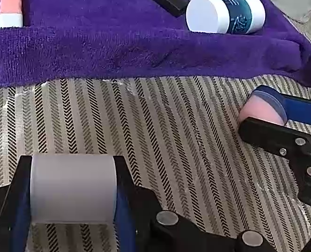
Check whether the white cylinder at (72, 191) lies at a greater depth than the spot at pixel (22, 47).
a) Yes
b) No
b
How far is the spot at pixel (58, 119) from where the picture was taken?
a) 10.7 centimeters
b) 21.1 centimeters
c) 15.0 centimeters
c
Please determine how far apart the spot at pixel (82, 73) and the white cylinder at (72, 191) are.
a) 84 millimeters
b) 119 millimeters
a
